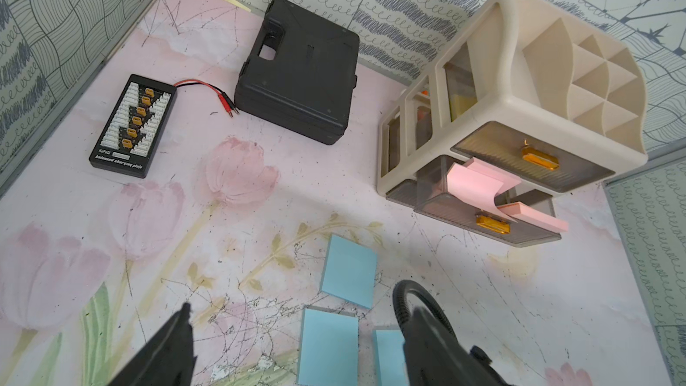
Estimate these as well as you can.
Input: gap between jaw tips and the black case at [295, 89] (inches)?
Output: About 15.9 inches.
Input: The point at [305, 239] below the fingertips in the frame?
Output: No.
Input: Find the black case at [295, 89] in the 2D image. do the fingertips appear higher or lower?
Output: Lower.
